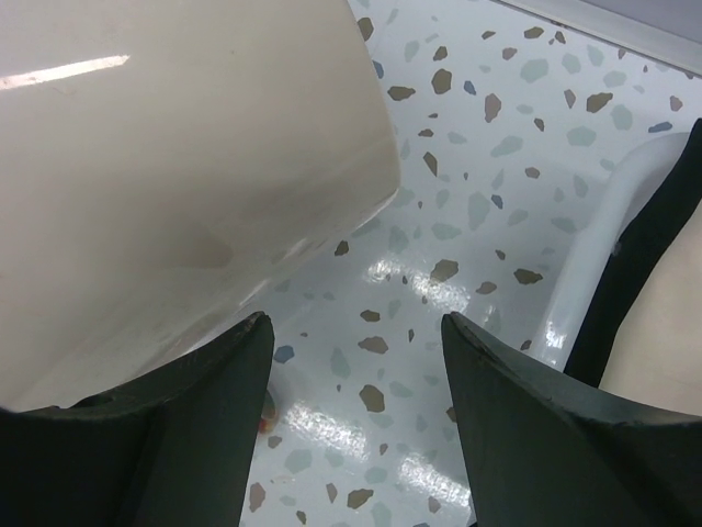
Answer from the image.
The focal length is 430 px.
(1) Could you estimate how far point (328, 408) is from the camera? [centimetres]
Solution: It's about 30.9 cm away.
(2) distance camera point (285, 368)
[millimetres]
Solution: Close to 313 mm.
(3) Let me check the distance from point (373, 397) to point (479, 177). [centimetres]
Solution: My estimate is 17.5 cm.
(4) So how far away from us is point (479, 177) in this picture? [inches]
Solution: Depth: 12.1 in.
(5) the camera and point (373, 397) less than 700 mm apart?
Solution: Yes.
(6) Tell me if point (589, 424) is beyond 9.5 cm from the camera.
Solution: No.
